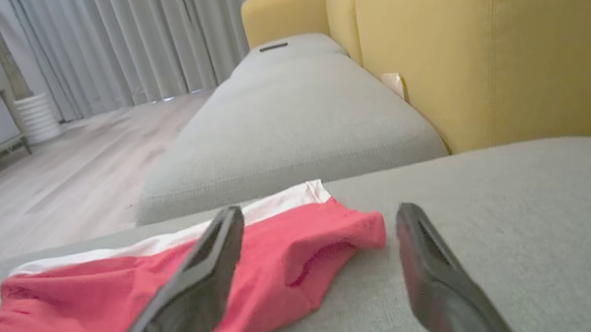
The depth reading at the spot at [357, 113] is 72.6 cm.
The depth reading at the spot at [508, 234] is 27.6 cm.
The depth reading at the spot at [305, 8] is 269.4 cm.
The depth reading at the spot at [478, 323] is 6.7 cm.
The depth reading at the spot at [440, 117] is 68.7 cm.
